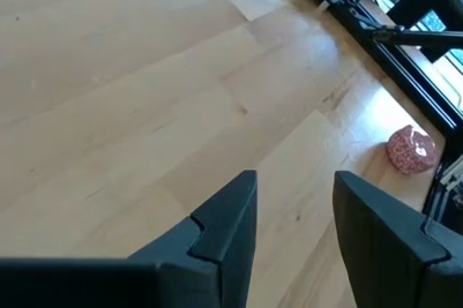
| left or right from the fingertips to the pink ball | right |
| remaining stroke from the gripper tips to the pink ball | 34 cm |
